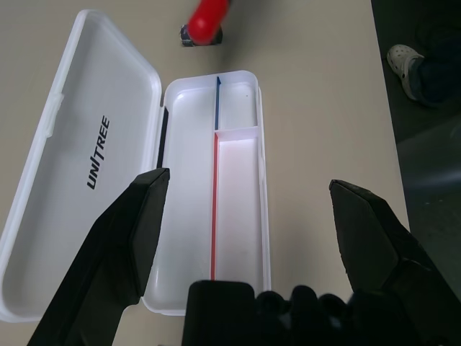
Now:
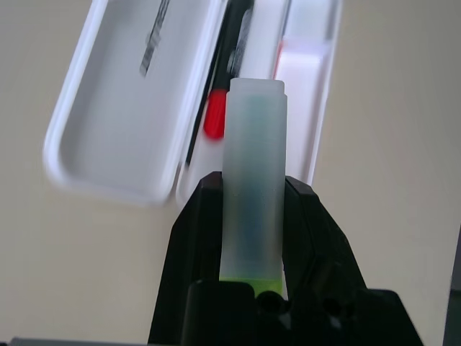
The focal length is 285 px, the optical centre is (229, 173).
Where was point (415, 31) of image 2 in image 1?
[324, 105]
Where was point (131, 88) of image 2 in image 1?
[79, 208]
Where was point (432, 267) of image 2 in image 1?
hidden
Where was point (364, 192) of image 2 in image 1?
[320, 254]
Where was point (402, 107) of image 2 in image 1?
[332, 169]
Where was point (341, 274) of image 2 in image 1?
on the gripper
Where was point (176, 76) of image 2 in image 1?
[125, 185]
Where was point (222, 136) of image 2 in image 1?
hidden
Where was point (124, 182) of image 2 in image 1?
hidden
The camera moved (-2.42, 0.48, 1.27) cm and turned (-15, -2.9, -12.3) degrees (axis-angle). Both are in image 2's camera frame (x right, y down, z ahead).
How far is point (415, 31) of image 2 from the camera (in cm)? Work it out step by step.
In image 1: (324, 105)
Lens distortion: small
With the camera's turn undone = (324, 105) rotated by (15, 2.9, 12.3) degrees = (373, 44)
Disparity in x = 373 - 415 = -42 px
Pixels from centre = 373 - 229 = 144 px
Depth = (focal length * move right - pixels from centre * move ahead) / disparity = (285 * (-2.42) - 144 * 1.27) / (-42) = (-689.7 - 182.88) / (-42) = -872.58 / (-42) = 20.8 cm
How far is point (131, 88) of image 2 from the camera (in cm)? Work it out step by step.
In image 1: (79, 208)
Lens distortion: small
With the camera's turn undone = (79, 208) rotated by (15, 2.9, 12.3) degrees = (99, 102)
Disparity in x = 99 - 131 = -32 px
Pixels from centre = 99 - 229 = -130 px
Depth = (focal length * move right - pixels from centre * move ahead) / disparity = (285 * (-2.42) - (-130) * 1.27) / (-32) = (-689.7 - (-165.1)) / (-32) = -524.6 / (-32) = 16.4 cm
